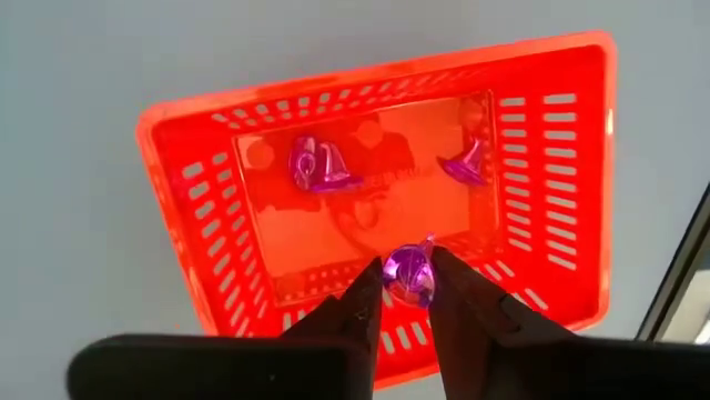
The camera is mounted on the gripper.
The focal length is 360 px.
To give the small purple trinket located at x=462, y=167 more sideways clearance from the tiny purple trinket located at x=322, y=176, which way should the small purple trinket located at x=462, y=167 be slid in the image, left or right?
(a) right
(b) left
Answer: (a) right
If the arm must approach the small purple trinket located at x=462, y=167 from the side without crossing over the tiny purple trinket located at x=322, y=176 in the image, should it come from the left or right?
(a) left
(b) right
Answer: (b) right
